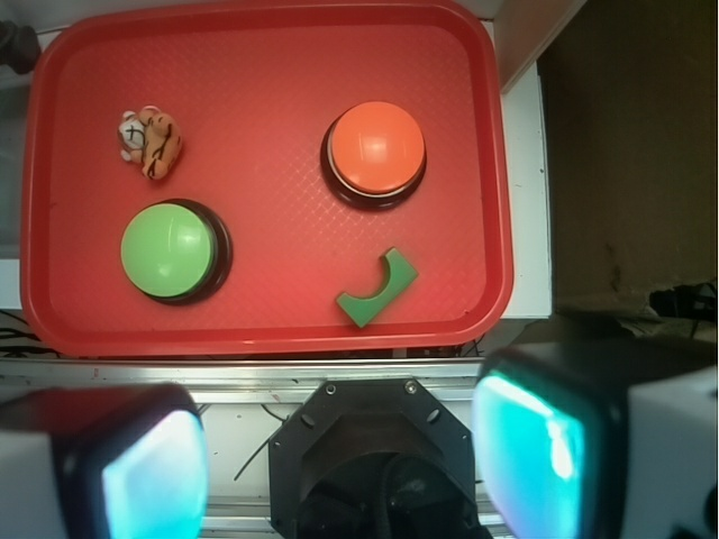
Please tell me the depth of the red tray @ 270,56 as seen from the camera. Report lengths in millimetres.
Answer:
Roughly 314mm from the viewpoint.
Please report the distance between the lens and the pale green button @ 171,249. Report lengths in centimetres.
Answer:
Close to 27.2cm.
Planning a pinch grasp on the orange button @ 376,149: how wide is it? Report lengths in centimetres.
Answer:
Something like 7.5cm.
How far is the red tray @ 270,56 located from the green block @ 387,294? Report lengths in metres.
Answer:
My estimate is 0.228m.
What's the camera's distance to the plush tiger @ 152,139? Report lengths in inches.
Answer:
Approximately 11.1in.
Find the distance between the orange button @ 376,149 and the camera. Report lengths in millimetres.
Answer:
Its depth is about 282mm.
